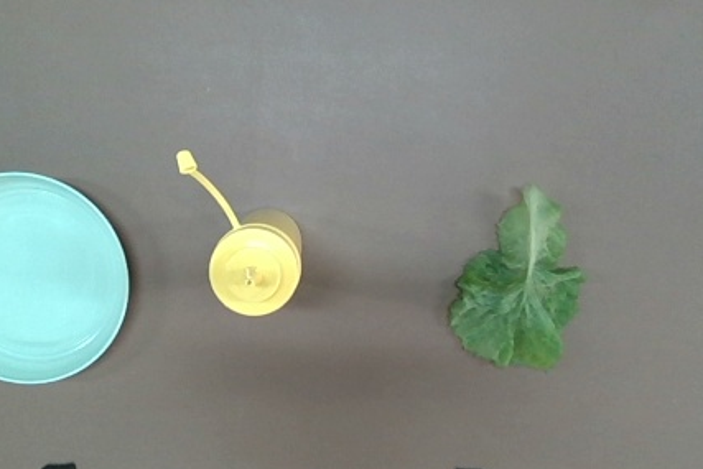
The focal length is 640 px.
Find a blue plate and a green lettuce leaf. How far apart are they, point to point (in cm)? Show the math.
Blue plate: pixel (22, 278), depth ≈ 60.0 cm
Green lettuce leaf: pixel (512, 308), depth ≈ 58.6 cm
Difference in the image plane ≈ 46.0 cm
Depth difference = 60.0 − 58.6 = 1.4 cm
Straight-line distance = √(difference in the image plane² + depth difference²) = √(46.0² + 1.4²) = 46.0 cm
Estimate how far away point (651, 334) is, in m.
0.603
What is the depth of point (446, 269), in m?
0.598
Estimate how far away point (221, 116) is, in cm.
58.1
